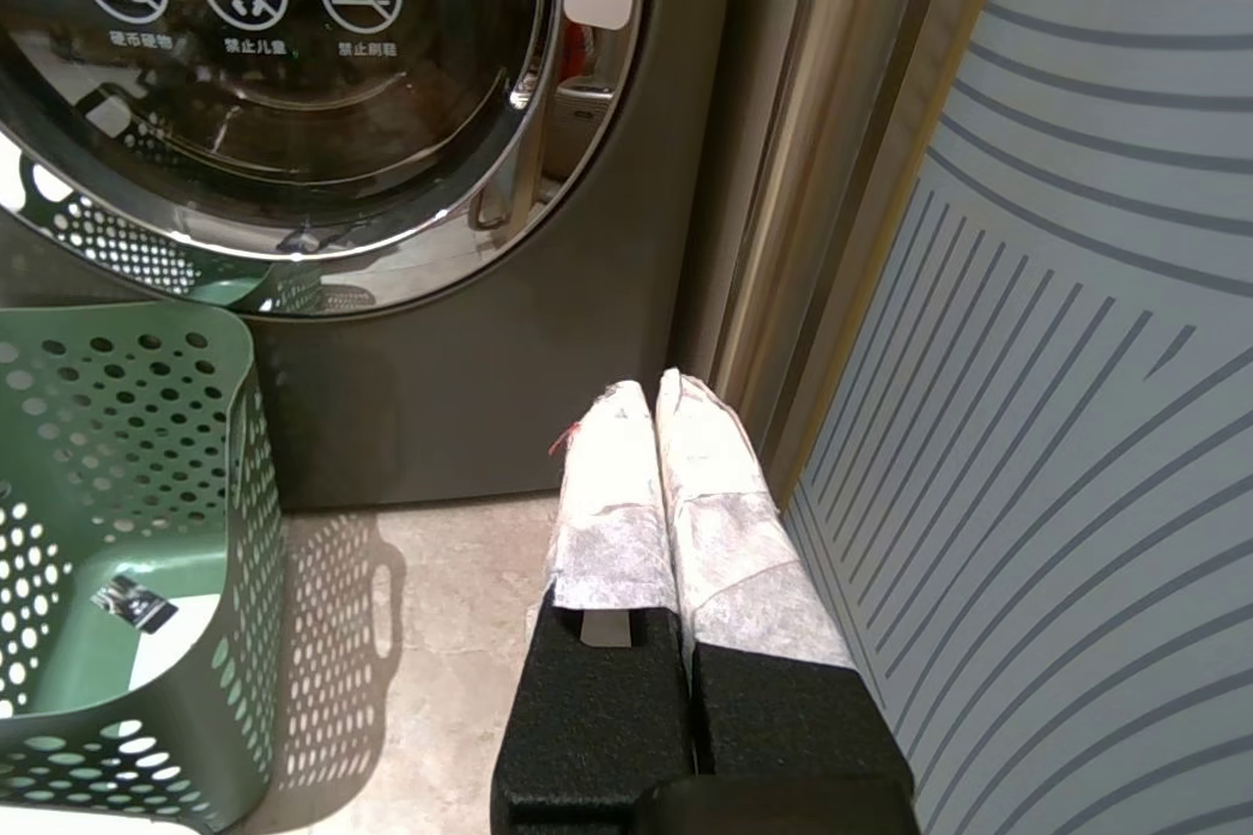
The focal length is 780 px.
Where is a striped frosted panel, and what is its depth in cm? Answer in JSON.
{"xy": [1113, 421], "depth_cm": 19.8}
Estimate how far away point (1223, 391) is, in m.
0.168
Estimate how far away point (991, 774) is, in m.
0.257
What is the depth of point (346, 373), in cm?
73.9
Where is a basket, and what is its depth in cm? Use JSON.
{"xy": [60, 540], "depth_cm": 76.7}
